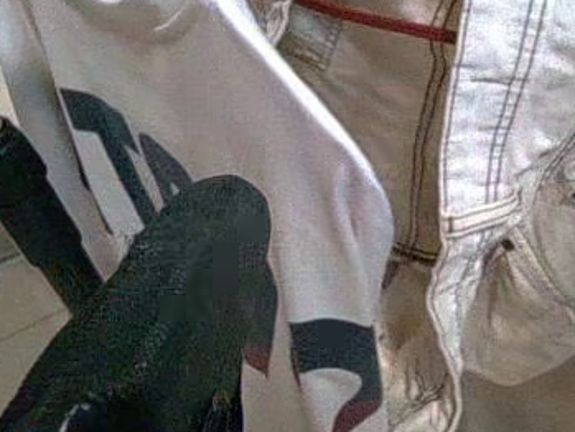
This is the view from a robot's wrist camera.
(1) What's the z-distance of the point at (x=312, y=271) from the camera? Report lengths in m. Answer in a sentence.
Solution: From where the picture was taken, the point at (x=312, y=271) is about 0.28 metres away.
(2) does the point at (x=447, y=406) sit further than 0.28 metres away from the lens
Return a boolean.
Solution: True
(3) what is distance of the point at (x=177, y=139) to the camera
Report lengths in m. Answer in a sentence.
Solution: Relative to the camera, the point at (x=177, y=139) sits at a depth of 0.33 metres.
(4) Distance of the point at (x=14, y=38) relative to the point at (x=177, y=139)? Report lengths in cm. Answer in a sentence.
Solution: The segment joining the point at (x=177, y=139) and the point at (x=14, y=38) has a length of 10 centimetres.
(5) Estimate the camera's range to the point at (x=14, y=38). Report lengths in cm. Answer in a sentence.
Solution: Relative to the camera, the point at (x=14, y=38) sits at a depth of 35 centimetres.
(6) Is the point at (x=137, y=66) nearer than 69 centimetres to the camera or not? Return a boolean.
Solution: True
